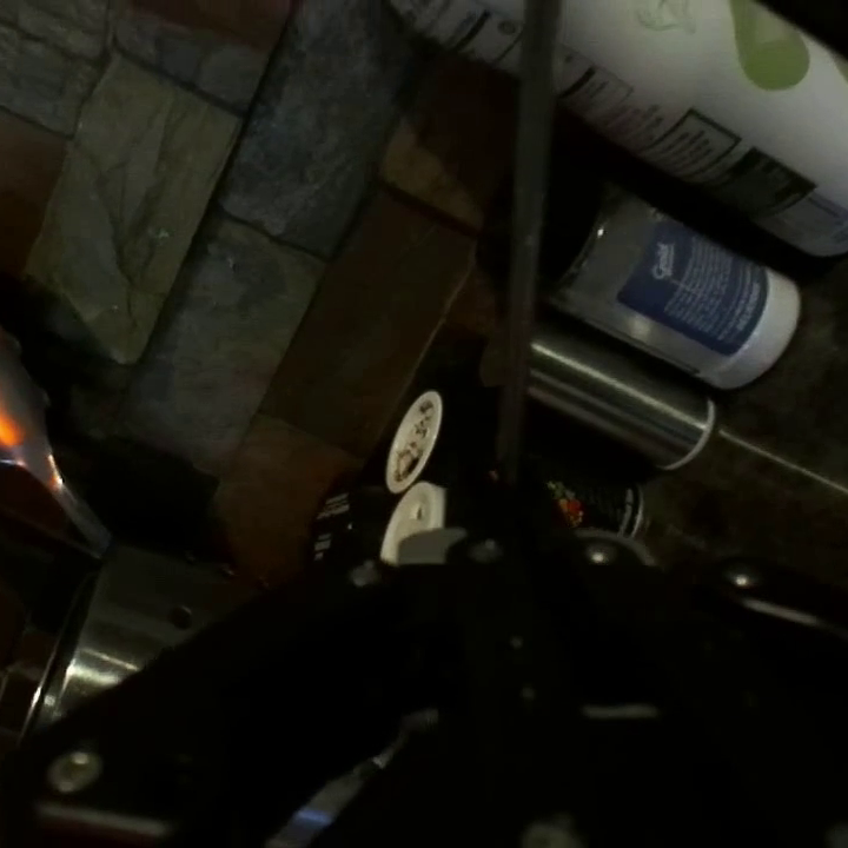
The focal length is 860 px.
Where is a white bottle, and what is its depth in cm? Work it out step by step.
Pixel: (657, 284)
Endpoints: (650, 353), (709, 242)
Size in pixels = sqrt((709 - 650)^2 + (353 - 242)^2) = 126 px
Actual size ≈ 4.0 cm
Depth = focal length * actual size / size in pixels = 860 * 4.0 / 126 = 27.3 cm
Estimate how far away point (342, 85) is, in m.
0.287
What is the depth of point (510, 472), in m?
0.161
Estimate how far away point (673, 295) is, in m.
0.279
